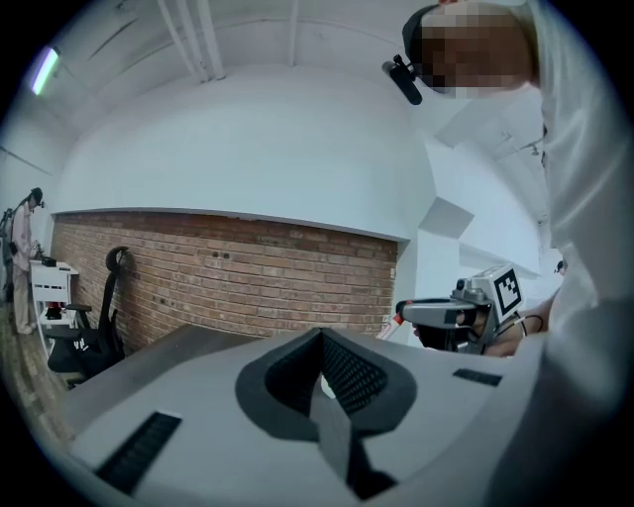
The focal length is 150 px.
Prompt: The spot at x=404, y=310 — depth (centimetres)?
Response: 19.3

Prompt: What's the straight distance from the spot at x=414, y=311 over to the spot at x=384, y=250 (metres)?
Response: 0.817

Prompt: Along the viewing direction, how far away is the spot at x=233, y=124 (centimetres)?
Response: 71.9

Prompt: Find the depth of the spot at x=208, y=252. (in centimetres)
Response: 77.0

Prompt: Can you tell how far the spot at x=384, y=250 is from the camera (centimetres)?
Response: 93.4

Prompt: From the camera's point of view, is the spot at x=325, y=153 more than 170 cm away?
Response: No.

